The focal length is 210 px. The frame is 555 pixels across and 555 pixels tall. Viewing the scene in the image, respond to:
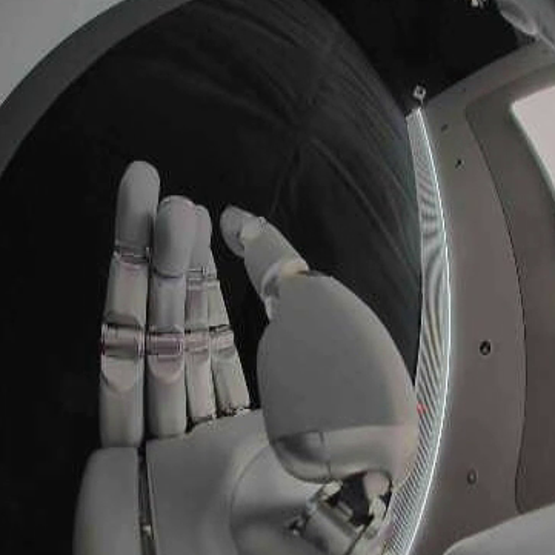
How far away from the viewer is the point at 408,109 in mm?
2323

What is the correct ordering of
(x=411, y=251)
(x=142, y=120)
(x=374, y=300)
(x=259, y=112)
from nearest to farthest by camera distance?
1. (x=142, y=120)
2. (x=259, y=112)
3. (x=374, y=300)
4. (x=411, y=251)

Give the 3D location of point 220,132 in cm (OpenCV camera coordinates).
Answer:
(-19.9, -43.3, 68.7)

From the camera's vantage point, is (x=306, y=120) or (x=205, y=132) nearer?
(x=205, y=132)

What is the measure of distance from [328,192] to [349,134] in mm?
548

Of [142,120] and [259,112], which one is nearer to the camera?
[142,120]

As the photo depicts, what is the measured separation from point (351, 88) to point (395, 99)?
156.4 centimetres

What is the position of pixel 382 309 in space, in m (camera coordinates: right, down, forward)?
(0.606, 0.140, 1.124)

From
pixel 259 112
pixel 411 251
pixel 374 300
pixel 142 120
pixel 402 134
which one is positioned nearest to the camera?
pixel 142 120

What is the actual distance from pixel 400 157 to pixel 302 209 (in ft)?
5.442

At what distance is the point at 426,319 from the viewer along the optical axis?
4.673ft

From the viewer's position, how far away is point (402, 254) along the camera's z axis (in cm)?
140.9

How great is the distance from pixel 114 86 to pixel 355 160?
1292mm

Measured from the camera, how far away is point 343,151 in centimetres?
115.5

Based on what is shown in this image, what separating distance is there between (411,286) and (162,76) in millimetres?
1800

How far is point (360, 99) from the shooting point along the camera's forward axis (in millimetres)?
1494

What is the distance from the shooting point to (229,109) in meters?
0.721

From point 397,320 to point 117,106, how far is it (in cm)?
163.1

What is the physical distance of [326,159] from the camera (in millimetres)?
1038

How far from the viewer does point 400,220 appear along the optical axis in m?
1.493

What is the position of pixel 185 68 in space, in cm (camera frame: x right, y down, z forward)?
(-33.9, -67.8, 62.1)

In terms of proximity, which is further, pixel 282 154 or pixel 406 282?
pixel 406 282

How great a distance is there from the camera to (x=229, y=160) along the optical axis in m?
0.696
